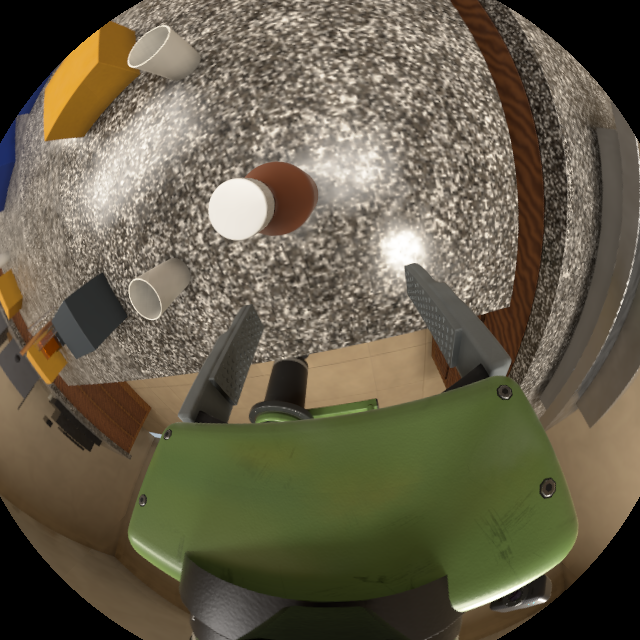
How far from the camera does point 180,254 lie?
289mm

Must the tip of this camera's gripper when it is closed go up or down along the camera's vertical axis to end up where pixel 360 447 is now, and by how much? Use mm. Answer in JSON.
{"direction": "down", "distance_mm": 40}

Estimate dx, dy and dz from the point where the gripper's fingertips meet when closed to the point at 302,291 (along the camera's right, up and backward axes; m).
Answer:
(-0.032, 0.028, -0.178)

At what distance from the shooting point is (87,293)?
0.258m

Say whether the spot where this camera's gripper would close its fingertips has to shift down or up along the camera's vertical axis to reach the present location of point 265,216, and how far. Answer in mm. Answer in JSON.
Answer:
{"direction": "up", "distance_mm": 37}

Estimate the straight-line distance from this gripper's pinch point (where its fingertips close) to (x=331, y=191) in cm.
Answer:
17.4

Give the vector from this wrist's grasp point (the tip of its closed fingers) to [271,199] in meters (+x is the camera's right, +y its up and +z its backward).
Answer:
(-0.032, 0.049, 0.043)

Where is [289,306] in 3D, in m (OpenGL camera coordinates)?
(-0.047, 0.021, -0.338)

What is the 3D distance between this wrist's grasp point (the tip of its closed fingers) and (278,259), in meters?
0.178

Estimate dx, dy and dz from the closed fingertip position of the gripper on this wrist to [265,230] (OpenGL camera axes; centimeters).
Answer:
(-4.9, 5.6, -1.4)

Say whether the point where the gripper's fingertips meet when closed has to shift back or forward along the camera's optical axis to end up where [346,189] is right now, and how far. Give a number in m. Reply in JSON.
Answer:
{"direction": "forward", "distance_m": 0.094}

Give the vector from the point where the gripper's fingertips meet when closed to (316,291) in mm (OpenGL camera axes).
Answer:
(-11, 28, -177)

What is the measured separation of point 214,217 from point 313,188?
105mm

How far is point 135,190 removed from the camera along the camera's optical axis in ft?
0.725

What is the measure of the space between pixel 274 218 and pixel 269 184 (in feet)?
0.079

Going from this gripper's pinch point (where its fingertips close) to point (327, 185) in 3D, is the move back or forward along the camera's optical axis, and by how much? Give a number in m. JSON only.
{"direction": "forward", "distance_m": 0.092}

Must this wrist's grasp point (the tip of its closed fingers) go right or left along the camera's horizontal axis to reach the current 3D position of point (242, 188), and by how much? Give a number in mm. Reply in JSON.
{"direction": "left", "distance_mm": 44}

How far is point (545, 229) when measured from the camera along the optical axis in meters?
0.273

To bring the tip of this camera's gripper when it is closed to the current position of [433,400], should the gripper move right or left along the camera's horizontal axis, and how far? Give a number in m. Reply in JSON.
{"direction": "right", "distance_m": 0.019}

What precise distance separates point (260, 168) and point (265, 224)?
0.259 feet
